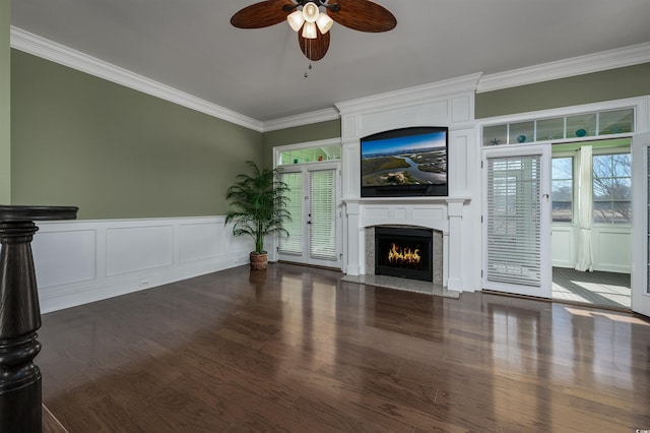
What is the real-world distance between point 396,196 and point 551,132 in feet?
7.10

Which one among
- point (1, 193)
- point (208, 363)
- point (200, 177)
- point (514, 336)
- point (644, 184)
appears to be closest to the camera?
point (1, 193)

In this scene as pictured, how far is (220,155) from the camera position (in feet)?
17.0

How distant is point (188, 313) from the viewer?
10.3 ft

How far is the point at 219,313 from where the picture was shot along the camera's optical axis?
3.14 meters

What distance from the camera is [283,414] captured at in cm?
166

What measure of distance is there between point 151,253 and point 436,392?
4136mm

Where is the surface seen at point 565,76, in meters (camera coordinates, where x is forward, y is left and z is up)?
(3.49, -3.06, 1.78)

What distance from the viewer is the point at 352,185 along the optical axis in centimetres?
492

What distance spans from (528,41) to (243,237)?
5347mm

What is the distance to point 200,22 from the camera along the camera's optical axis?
2.75 meters

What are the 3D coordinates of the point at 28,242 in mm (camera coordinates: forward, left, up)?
(701, 757, -66)

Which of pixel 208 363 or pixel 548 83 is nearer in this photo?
pixel 208 363

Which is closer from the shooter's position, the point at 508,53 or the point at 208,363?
the point at 208,363

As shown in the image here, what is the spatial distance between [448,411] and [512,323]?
1731 millimetres

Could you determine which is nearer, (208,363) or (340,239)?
(208,363)

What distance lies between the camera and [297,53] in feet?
10.8

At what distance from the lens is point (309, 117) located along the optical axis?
5.40m

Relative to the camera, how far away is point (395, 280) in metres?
4.46

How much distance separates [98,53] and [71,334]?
3199mm

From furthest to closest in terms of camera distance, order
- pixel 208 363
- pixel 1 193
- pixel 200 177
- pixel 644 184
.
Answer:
1. pixel 200 177
2. pixel 644 184
3. pixel 208 363
4. pixel 1 193

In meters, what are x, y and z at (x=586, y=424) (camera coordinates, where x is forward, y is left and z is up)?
(1.57, -1.50, -1.19)

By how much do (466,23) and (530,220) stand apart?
2.58 m
